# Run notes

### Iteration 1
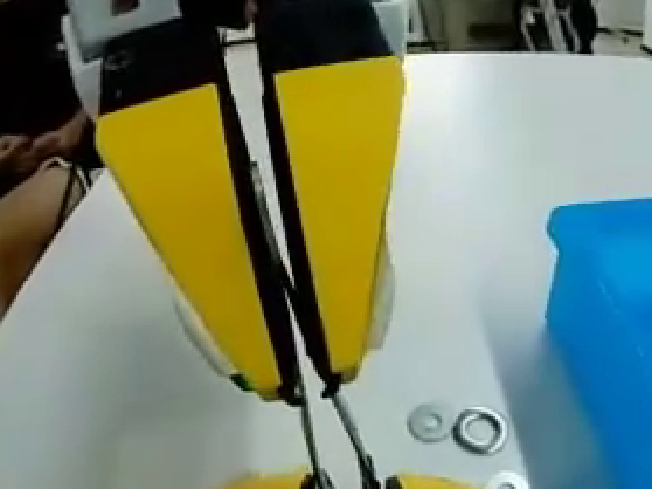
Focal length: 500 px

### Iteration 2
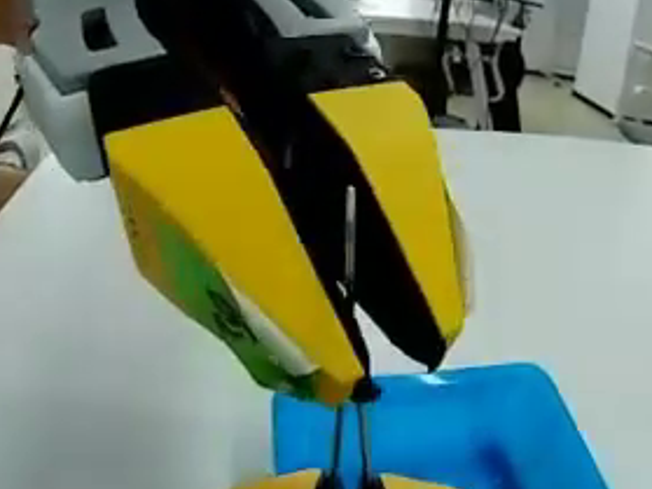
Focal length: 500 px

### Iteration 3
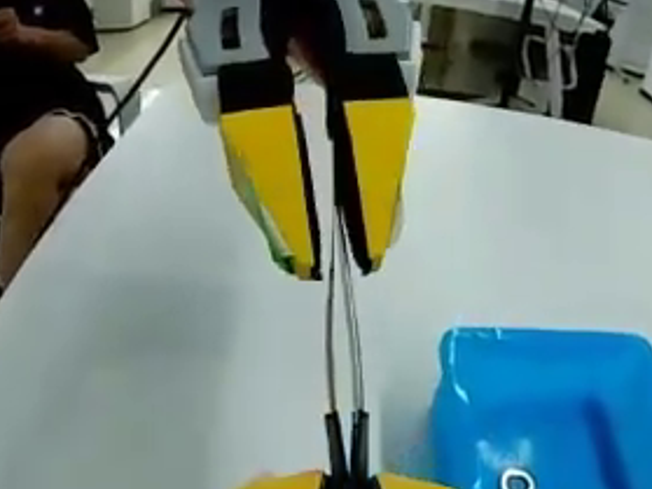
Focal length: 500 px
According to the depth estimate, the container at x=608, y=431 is 22.7 cm from the camera.
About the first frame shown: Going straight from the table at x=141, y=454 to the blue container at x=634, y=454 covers 16.7 cm.
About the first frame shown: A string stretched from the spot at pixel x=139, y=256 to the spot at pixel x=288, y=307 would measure 22.5 cm.
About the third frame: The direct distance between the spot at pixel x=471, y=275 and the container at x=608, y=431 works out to 14.7 cm.
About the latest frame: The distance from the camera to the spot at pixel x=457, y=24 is 259.2 cm.
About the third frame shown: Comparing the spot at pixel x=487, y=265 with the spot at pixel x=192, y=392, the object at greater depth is the spot at pixel x=487, y=265.
